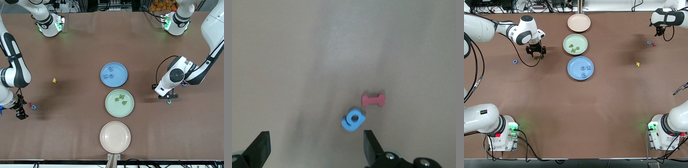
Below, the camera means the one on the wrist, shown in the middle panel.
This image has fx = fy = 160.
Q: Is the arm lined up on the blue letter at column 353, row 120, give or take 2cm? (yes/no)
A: No
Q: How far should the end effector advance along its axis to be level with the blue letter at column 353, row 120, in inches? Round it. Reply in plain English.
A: Moving straight along its axis, the tool tip reaches the level of the blue letter at column 353, row 120 after 3in.
